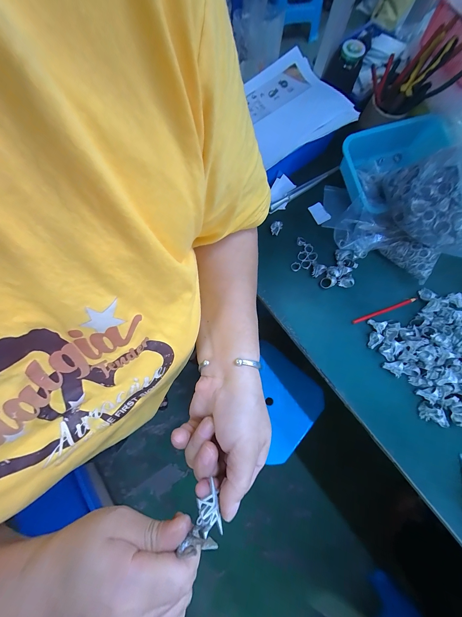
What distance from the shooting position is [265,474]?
1093mm

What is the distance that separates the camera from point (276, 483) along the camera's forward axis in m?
1.069

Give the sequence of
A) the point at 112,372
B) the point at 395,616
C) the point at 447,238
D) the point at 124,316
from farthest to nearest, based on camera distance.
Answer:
the point at 395,616, the point at 447,238, the point at 112,372, the point at 124,316

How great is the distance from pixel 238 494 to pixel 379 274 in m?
0.568

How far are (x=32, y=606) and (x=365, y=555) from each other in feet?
4.439

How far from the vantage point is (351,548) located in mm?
988

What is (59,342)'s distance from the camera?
5.16 inches

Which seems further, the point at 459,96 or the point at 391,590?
the point at 391,590

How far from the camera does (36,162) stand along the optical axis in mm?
82

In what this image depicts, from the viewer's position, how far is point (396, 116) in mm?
543

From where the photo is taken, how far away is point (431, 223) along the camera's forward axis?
0.460m

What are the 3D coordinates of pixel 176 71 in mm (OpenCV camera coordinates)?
(-22, -95, 94)

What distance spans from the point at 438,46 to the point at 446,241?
36.6 cm

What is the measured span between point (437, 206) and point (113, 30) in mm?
590

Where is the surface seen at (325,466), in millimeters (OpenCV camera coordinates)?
(433, 721, 1077)

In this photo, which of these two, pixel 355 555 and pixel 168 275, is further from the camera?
pixel 355 555

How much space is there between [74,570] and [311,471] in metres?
1.223

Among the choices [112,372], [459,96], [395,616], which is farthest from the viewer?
[395,616]

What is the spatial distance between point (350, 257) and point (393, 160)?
1.066 feet

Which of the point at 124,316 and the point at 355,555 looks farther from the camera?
the point at 355,555

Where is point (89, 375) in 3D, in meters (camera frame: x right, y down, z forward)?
(-0.094, 0.045, 0.157)

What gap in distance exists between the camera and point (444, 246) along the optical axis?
1.503 feet

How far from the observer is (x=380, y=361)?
52.5 centimetres
